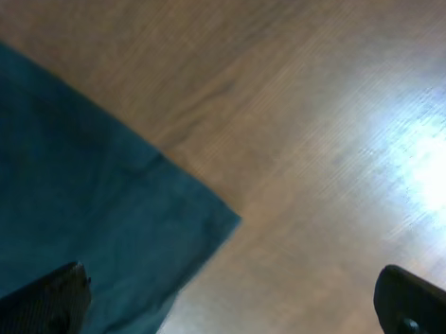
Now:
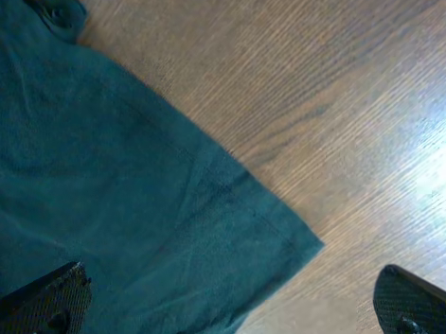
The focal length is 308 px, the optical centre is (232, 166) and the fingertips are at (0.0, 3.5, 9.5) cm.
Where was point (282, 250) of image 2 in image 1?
[202, 230]
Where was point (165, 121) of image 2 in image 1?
[67, 107]
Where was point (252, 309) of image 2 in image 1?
[178, 291]
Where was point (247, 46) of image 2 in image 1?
[146, 23]
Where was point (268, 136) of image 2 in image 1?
[178, 116]
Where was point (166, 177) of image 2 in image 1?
[74, 167]
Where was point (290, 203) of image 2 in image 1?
[205, 182]
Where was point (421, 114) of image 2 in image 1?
[320, 88]
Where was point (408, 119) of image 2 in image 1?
[308, 92]
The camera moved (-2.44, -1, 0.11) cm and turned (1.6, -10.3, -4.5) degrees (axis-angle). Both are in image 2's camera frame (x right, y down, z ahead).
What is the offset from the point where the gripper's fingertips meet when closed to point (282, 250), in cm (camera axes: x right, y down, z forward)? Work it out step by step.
Same point in image 1: (202, 230)
Lens distortion: small
Without the rotation = (202, 230) rotated by (-1.6, 10.3, 4.5) degrees = (252, 238)
Parallax in x = 252 - 282 = -30 px
Pixels from centre = 252 - 232 = 20 px
Depth = (focal length * move right - pixels from centre * move ahead) / parallax = (308 * (-2.44) - 20 * 0.11) / (-30) = (-751.52 - 2.2) / (-30) = -753.72 / (-30) = 25.1 cm
Right of the camera = (x - centre x) * depth / focal length = (282 - 232) * 25.1 / 308 = 4.1 cm
Down from the camera = (y - centre y) * depth / focal length = (250 - 166) * 25.1 / 308 = 6.8 cm
From the fingertips = (right, down, depth) - fingertips = (4.1, 6.8, 25.1) - (0.0, 3.5, 9.5) = (4.1, 3.3, 15.6) cm
Between the fingers? no
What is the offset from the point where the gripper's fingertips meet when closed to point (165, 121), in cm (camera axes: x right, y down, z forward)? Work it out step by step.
Same point in image 1: (67, 107)
Lens distortion: small
Without the rotation = (67, 107) rotated by (-1.6, 10.3, 4.5) degrees = (137, 110)
Parallax in x = 137 - 165 = -28 px
Pixels from centre = 137 - 232 = -95 px
Depth = (focal length * move right - pixels from centre * move ahead) / parallax = (308 * (-2.44) - (-95) * 0.11) / (-28) = (-751.52 - (-10.45)) / (-28) = -741.07 / (-28) = 26.5 cm
Right of the camera = (x - centre x) * depth / focal length = (165 - 232) * 26.5 / 308 = -5.8 cm
Down from the camera = (y - centre y) * depth / focal length = (121 - 166) * 26.5 / 308 = -3.9 cm
From the fingertips = (right, down, depth) - fingertips = (-5.8, -3.9, 26.5) - (0.0, 3.5, 9.5) = (-5.8, -7.4, 17.0) cm
Between the fingers? no
